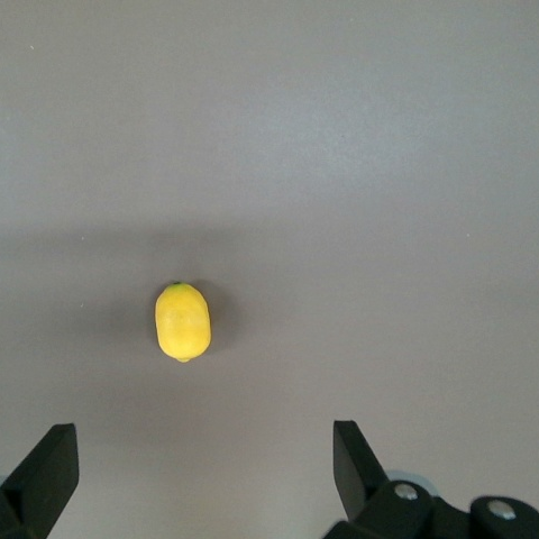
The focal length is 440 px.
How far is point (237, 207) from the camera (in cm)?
49.7
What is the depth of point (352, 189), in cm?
48.7
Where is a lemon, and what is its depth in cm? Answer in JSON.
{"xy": [182, 311], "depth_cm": 46.4}
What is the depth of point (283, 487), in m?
0.569
